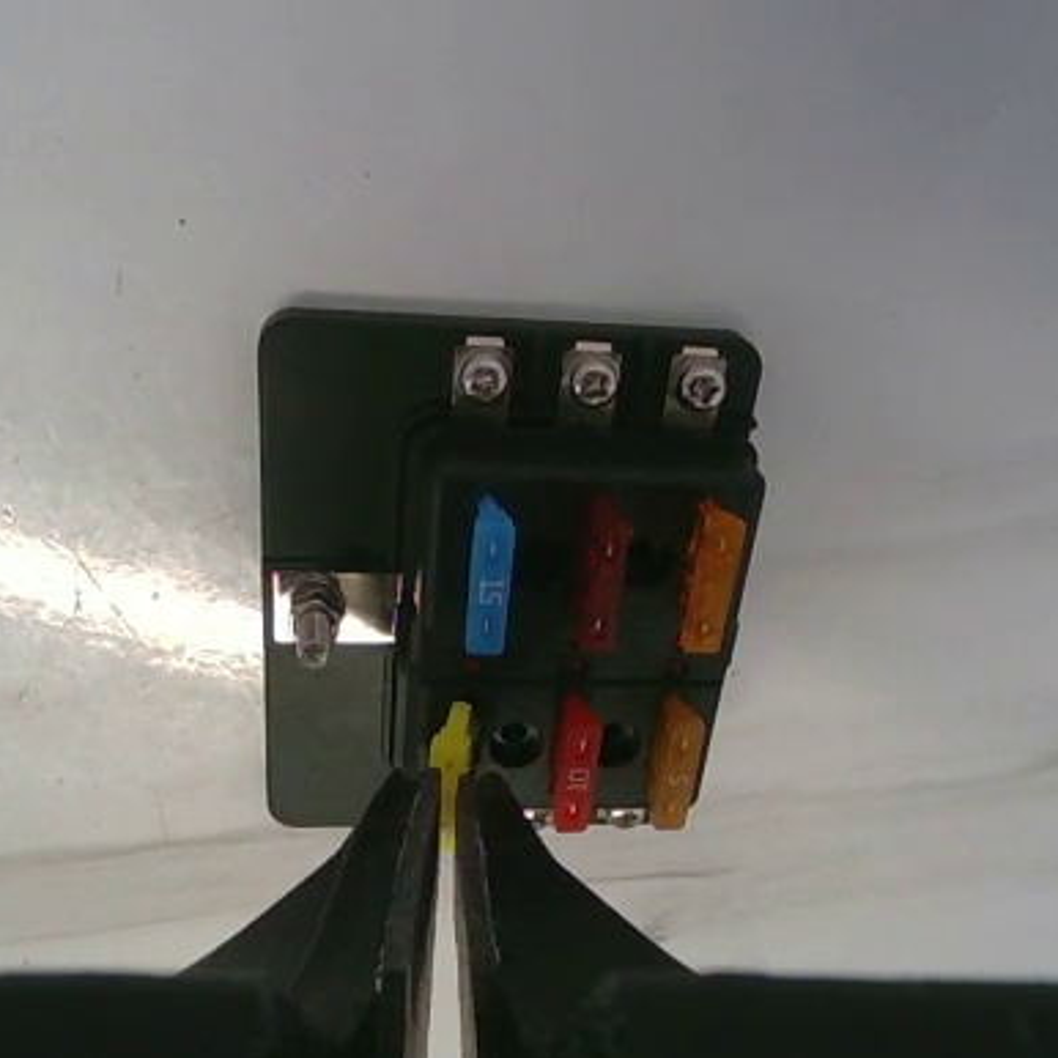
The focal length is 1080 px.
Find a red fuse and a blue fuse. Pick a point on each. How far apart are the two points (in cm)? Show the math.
Red fuse: pixel (582, 727), depth ≈ 14.9 cm
Blue fuse: pixel (491, 541), depth ≈ 13.5 cm
Offset across the image ≈ 2.7 cm
Depth offset = 14.9 - 13.5 = 1.4 cm
Straight-line distance = √(offset across the image² + depth offset²) = √(2.7² + 1.4²) = 3.0 cm
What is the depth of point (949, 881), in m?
0.214
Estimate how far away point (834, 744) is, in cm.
19.3
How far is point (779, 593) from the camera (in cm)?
17.6
